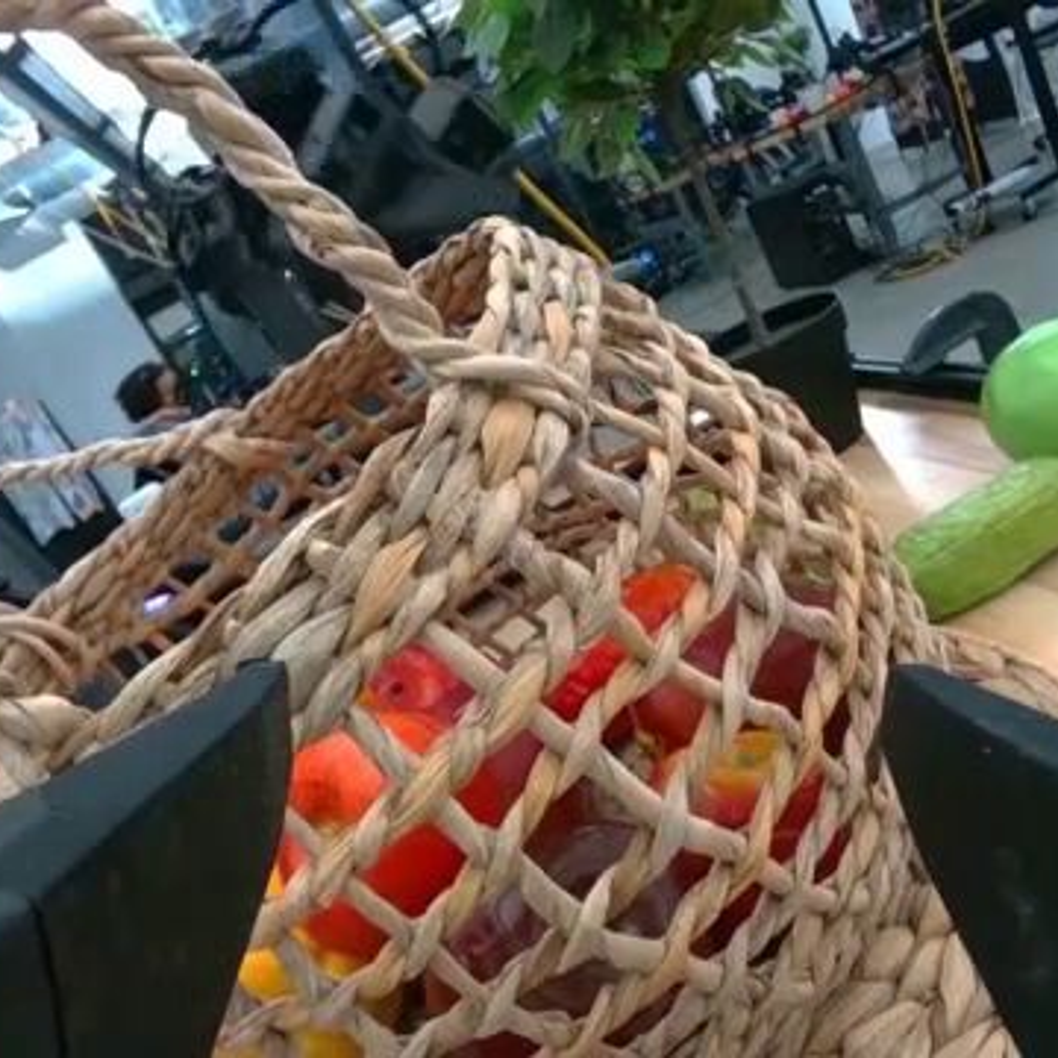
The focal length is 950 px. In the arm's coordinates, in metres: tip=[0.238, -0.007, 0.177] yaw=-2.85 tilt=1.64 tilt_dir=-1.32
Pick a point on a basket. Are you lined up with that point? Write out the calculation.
Basket: at (509, 451)
Going straight down, the gripper lands: below the image
Error right in the image ≈ -0.003 m
Error up in the image ≈ 0.072 m
Image right, in the arm's axes = (cos(yaw), sin(yaw)) = (cos(-2.85), sin(-2.85)) = (-0.958, -0.287)
Image up, in the arm's axes = (-sin(yaw), cos(yaw)) = (0.287, -0.958)
Move = error right × image right + error up × image up = -0.003 × (-0.958, -0.287) + 0.072 × (0.287, -0.958) = (0.024, -0.068) m
New position = tip + move = (0.238, -0.007) + (0.024, -0.068) = (0.262, -0.075) m
Distance to move = √(0.024² + (-0.068)²) = 0.072 m
Lined up (within 0.02 m)? 0.072 ≥ 0.02, so no
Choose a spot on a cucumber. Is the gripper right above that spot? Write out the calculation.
Cucumber: at (974, 545)
Going straight down, the gripper lands: below the image
Error right in the image ≈ 0.143 m
Error up in the image ≈ 0.317 m
Image right, in the arm's axes = (cos(yaw), sin(yaw)) = (cos(-2.85), sin(-2.85)) = (-0.958, -0.287)
Image up, in the arm's axes = (-sin(yaw), cos(yaw)) = (0.287, -0.958)
Move = error right × image right + error up × image up = 0.143 × (-0.958, -0.287) + 0.317 × (0.287, -0.958) = (-0.046, -0.345) m
New position = tip + move = (0.238, -0.007) + (-0.046, -0.345) = (0.192, -0.352) m
Distance to move = √((-0.046)² + (-0.345)²) = 0.348 m
Lined up (within 0.02 m)? 0.348 ≥ 0.02, so no
